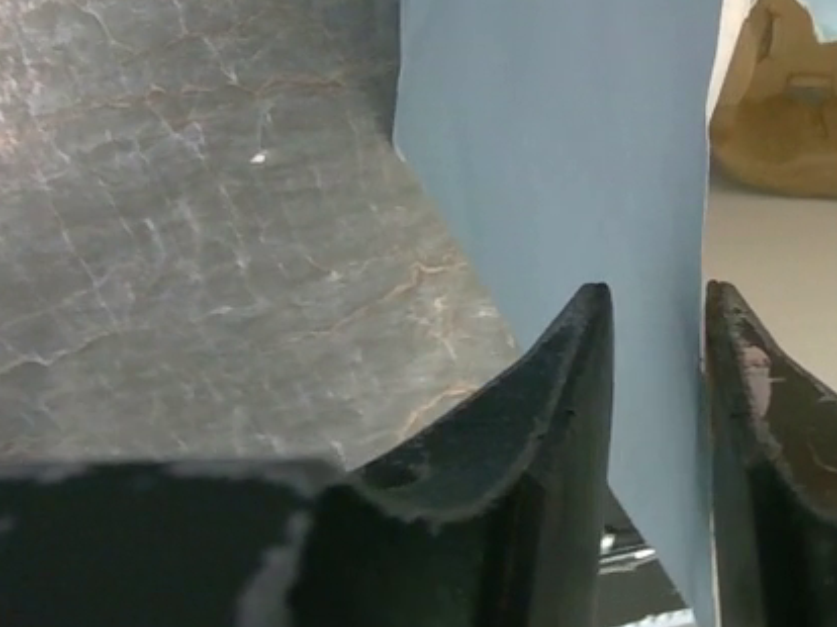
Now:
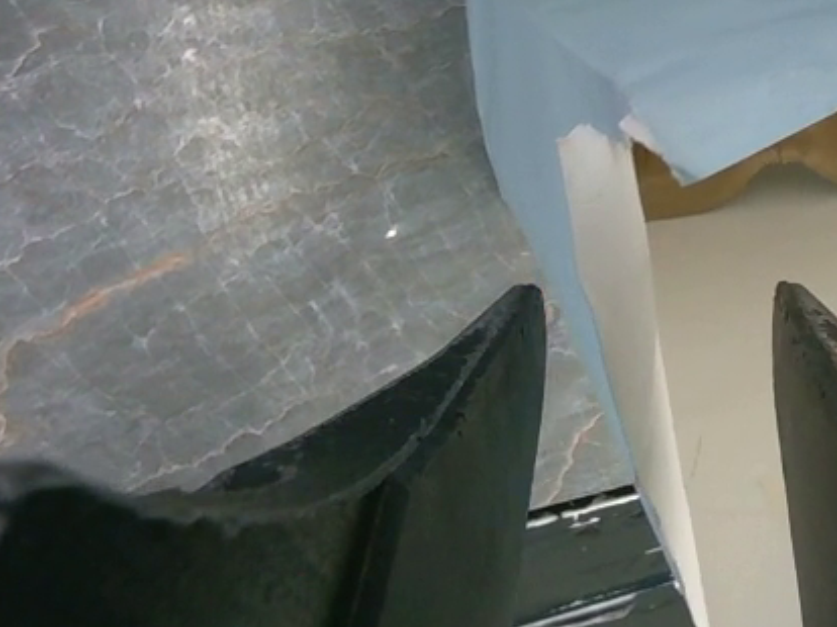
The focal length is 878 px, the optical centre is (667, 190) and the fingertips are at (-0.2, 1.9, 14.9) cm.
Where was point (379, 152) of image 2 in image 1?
[264, 66]
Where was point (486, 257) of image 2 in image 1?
[358, 204]
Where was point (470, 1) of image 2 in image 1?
out of view
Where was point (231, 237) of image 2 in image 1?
[67, 127]
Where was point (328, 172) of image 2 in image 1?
[201, 76]
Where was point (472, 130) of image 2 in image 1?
[374, 62]
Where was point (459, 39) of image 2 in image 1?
out of view
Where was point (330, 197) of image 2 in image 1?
[197, 104]
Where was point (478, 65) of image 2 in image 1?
out of view
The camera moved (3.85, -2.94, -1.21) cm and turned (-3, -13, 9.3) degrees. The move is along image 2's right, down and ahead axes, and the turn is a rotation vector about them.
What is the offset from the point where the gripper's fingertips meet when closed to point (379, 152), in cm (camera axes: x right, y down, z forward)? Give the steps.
Match in image 1: (264, 66)
Lens distortion: small
Without the rotation = (264, 66) rotated by (3, 13, -9.3) degrees = (466, 77)
Shift in x = 466 − 379 = 87 px
Pixels from centre = 466 − 667 = -201 px
Depth = (focal length × move right − pixels from centre × move ahead) ÷ shift = (878 × 3.85 − (-201) × (-1.21)) ÷ 87 = (3380.3 − 243.21) ÷ 87 = 3137.09 ÷ 87 = 36.1 cm
Right of the camera = (x − centre x) × depth ÷ focal length = (379 − 667) × 36.1 ÷ 878 = -11.8 cm
Down from the camera = (y − centre y) × depth ÷ focal length = (152 − 190) × 36.1 ÷ 878 = -1.6 cm
From the fingertips = (right, down, depth) − fingertips = (-11.8, -1.6, 36.1) − (-0.2, 1.9, 14.9) = (-11.6, -3.5, 21.2) cm
If I closed now, would that point be between the fingertips? no
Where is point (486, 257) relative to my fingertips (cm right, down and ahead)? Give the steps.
Match in image 1: (358, 204)
Lens distortion: small
Without the rotation = (358, 204) rotated by (3, 13, -9.3) degrees = (570, 190)
Shift in x = 570 − 486 = 84 px
Pixels from centre = 570 − 667 = -97 px
Depth = (focal length × move right − pixels from centre × move ahead) ÷ shift = (878 × 3.85 − (-97) × (-1.21)) ÷ 84 = (3380.3 − 117.37) ÷ 84 = 3262.93 ÷ 84 = 38.8 cm
Right of the camera = (x − centre x) × depth ÷ focal length = (486 − 667) × 38.8 ÷ 878 = -8.0 cm
Down from the camera = (y − centre y) × depth ÷ focal length = (257 − 190) × 38.8 ÷ 878 = 3.0 cm
From the fingertips = (right, down, depth) − fingertips = (-8.0, 3.0, 38.8) − (-0.2, 1.9, 14.9) = (-7.8, 1.1, 23.9) cm
If I closed now, would that point be between the fingertips? no
